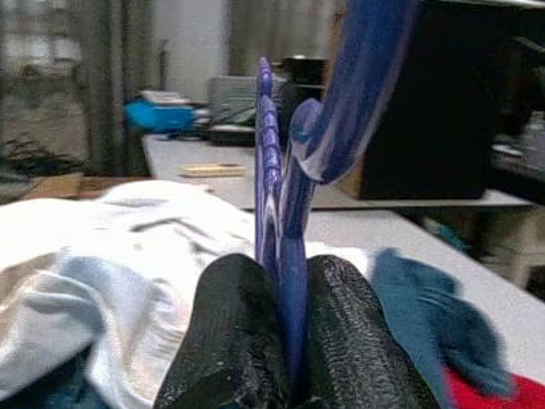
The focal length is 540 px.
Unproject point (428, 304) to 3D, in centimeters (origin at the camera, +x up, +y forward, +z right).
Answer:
(-6.6, 35.5, 10.1)

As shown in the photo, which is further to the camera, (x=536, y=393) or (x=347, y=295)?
(x=536, y=393)

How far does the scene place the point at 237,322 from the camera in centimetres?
7.0

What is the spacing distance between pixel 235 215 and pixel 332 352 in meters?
0.314

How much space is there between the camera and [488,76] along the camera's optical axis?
96.5 centimetres

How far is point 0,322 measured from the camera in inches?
10.84

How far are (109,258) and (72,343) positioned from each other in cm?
5.1

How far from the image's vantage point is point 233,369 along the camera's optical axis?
2.41 inches

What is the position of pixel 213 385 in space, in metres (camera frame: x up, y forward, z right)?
(-0.021, 0.060, -0.007)

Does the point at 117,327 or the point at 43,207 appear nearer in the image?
the point at 117,327

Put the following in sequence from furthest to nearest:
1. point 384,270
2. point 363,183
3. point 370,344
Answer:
point 363,183 → point 384,270 → point 370,344

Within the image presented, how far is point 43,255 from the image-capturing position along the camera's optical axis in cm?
31.9

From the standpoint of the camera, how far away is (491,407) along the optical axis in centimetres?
34.1

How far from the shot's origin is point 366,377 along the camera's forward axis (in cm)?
6.2

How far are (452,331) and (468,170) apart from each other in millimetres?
700

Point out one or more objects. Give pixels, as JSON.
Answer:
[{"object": "hanger", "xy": [339, 75]}]

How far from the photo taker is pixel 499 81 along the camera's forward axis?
97.2cm

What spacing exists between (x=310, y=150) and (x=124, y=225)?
0.330 m
